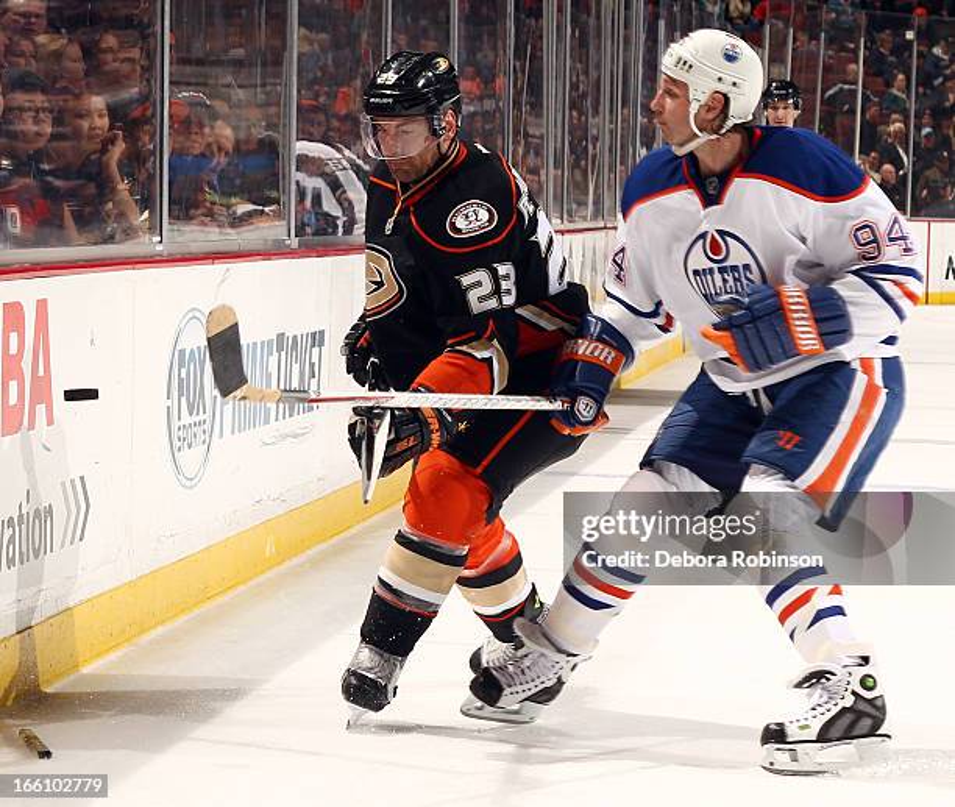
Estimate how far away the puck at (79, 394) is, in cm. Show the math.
Edge pixels: (63, 395), (99, 394)
Real span ≈ 6.8 cm
Span in pixels = √((99 − 63)² + (395 − 394)²) = 36 px
Focal length ≈ 3720 px
Distance = focal length × real span ÷ span in pixels = 3720 × 6.8 ÷ 36 = 702.7 cm
